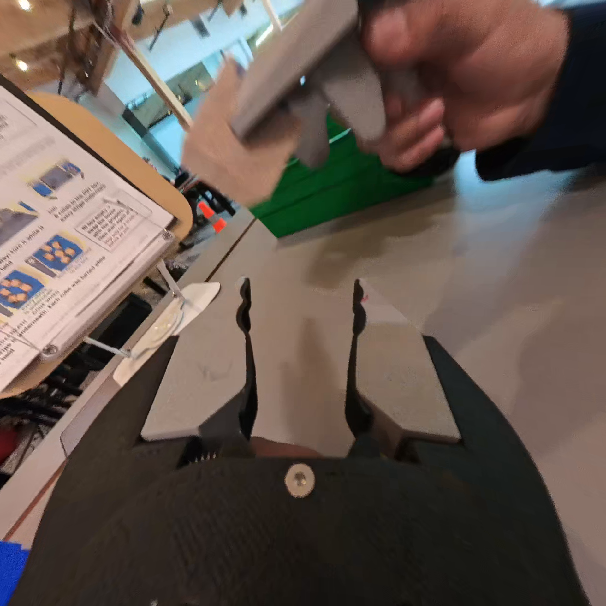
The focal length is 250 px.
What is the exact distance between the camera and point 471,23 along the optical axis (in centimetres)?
11.6

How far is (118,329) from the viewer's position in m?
1.701

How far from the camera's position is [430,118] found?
14.9cm

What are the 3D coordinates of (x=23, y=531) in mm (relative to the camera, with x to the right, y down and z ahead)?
(-346, 283, 315)

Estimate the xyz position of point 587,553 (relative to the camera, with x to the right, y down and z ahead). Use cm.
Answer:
(10.9, 9.6, 9.8)

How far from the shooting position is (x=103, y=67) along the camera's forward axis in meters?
4.786

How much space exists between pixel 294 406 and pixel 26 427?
4.504 meters

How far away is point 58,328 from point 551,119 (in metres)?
0.477

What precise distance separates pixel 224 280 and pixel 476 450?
470 millimetres

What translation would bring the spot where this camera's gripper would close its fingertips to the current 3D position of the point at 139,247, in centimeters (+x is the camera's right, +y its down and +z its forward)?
(-22.6, -6.2, 19.8)

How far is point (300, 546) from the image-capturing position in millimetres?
42

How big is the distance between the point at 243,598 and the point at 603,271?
0.232 m

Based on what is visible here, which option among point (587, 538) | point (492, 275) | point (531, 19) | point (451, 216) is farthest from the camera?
point (451, 216)

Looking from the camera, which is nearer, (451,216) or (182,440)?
(182,440)

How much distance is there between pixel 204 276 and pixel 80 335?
272mm

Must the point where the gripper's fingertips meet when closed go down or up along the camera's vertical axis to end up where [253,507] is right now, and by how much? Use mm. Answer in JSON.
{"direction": "down", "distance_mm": 51}

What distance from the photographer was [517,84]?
140 millimetres

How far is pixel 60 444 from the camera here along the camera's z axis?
1.375ft

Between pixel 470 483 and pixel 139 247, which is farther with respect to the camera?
pixel 139 247

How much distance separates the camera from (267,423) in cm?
21.8

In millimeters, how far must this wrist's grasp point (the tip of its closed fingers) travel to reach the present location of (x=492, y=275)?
149

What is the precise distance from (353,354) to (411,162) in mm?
154

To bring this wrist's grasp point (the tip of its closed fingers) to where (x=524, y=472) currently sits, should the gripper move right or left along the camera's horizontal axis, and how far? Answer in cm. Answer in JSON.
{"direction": "right", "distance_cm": 4.8}

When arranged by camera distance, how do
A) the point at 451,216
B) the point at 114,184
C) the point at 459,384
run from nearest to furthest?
the point at 459,384 → the point at 451,216 → the point at 114,184

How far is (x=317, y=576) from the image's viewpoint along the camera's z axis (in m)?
0.039

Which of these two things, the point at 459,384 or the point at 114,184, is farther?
the point at 114,184

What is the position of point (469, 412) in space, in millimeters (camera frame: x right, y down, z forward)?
(44, 29, 67)
